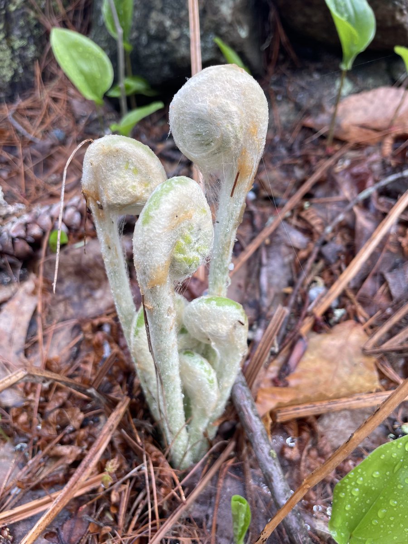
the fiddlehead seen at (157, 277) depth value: 15 centimeters
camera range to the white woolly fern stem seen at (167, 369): 17 centimeters
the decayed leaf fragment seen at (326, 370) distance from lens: 23 centimeters
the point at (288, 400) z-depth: 22 centimeters
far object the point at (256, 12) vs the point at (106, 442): the point at (256, 12)
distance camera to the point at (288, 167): 31 centimeters
